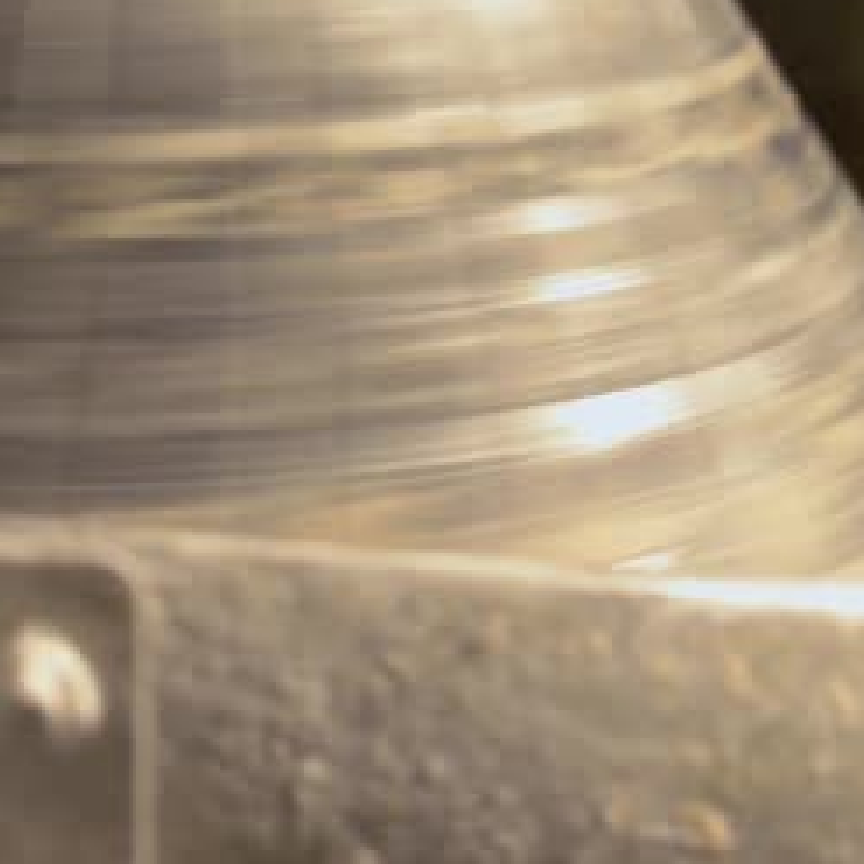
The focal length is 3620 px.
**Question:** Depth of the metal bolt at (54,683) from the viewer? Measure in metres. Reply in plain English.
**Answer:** From the lens, the metal bolt at (54,683) is about 0.716 metres away.

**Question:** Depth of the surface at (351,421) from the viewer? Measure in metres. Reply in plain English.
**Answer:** From the lens, the surface at (351,421) is about 0.838 metres away.

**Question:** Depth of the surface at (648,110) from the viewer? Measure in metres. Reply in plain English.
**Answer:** From the lens, the surface at (648,110) is about 0.914 metres away.

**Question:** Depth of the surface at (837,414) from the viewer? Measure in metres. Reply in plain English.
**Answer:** From the lens, the surface at (837,414) is about 0.933 metres away.

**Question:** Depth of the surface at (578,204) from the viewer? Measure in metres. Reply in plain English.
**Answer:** From the lens, the surface at (578,204) is about 0.886 metres away.

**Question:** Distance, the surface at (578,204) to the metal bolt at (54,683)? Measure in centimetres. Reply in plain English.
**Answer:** The vector from the surface at (578,204) to the metal bolt at (54,683) has a length of 22.3 centimetres.

